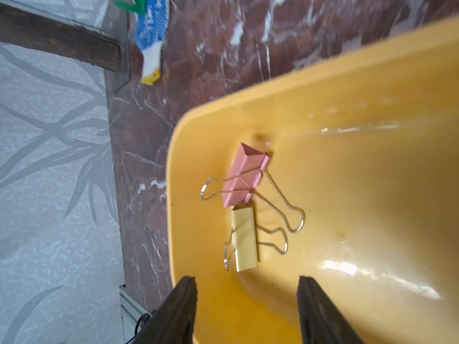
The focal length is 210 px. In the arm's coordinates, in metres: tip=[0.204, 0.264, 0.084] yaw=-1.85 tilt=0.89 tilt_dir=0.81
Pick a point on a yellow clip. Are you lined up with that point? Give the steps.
Yellow clip: pixel (244, 240)
Going straight down, the gripper lands at: (327, 236)
Error right in the image ≈ -0.065 m
Error up in the image ≈ -0.019 m
Image right, in the arm's axes = (cos(yaw), sin(yaw)) = (cos(-1.85), sin(-1.85)) = (-0.276, -0.961)
Image up, in the arm's axes = (-sin(yaw), cos(yaw)) = (0.961, -0.276)
Move = error right × image right + error up × image up = -0.065 × (-0.276, -0.961) + (-0.019) × (0.961, -0.276) = (0.000, 0.068) m
Target = tip + move = (0.204, 0.264) + (0.000, 0.068) = (0.204, 0.332) m
Distance to move = √(0.000² + 0.068²) = 0.068 m
Lined up (within 0.02 m)? 0.068 ≥ 0.02, so no
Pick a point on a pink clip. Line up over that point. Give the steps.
Pink clip: pixel (246, 176)
Going straight down, the gripper lands at: (327, 236)
Error right in the image ≈ -0.060 m
Error up in the image ≈ 0.034 m
Image right, in the arm's axes = (cos(yaw), sin(yaw)) = (cos(-1.85), sin(-1.85)) = (-0.276, -0.961)
Image up, in the arm's axes = (-sin(yaw), cos(yaw)) = (0.961, -0.276)
Move = error right × image right + error up × image up = -0.060 × (-0.276, -0.961) + 0.034 × (0.961, -0.276) = (0.049, 0.048) m
Target = tip + move = (0.204, 0.264) + (0.049, 0.048) = (0.253, 0.312) m
Distance to move = √(0.049² + 0.048²) = 0.069 m
Lined up before moving (within 0.02 m)? 0.069 ≥ 0.02, so no
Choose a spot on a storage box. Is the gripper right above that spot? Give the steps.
Storage box: pixel (176, 158)
Going straight down, the gripper lands at: (327, 236)
Error right in the image ≈ -0.101 m
Error up in the image ≈ 0.048 m
Image right, in the arm's axes = (cos(yaw), sin(yaw)) = (cos(-1.85), sin(-1.85)) = (-0.276, -0.961)
Image up, in the arm's axes = (-sin(yaw), cos(yaw)) = (0.961, -0.276)
Move = error right × image right + error up × image up = -0.101 × (-0.276, -0.961) + 0.048 × (0.961, -0.276) = (0.074, 0.084) m
Target = tip + move = (0.204, 0.264) + (0.074, 0.084) = (0.278, 0.348) m
Distance to move = √(0.074² + 0.084²) = 0.112 m
Lined up (within 0.02 m)? 0.112 ≥ 0.02, so no
